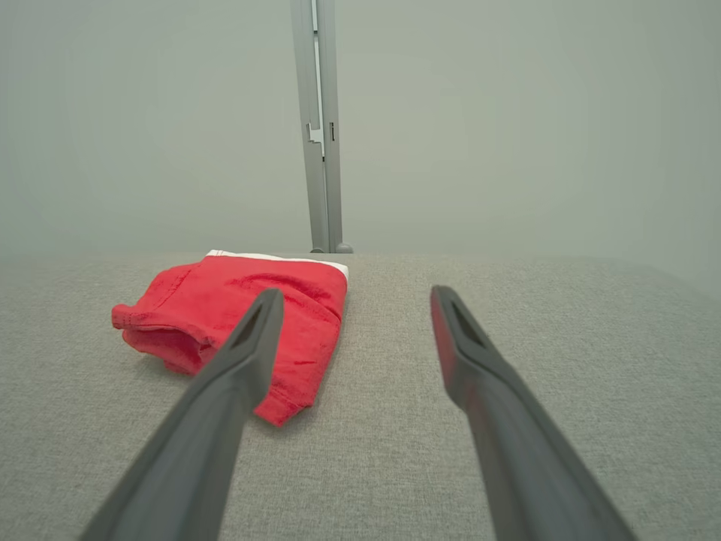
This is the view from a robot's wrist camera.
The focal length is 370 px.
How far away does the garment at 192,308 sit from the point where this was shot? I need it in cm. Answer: ~27 centimetres
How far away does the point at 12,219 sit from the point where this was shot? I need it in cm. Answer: ~84 centimetres
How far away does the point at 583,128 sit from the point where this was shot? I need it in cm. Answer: ~71 centimetres
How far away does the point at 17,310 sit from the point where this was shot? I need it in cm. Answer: ~37 centimetres
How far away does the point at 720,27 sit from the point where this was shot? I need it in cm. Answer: ~62 centimetres
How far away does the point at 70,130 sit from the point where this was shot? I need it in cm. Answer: ~74 centimetres
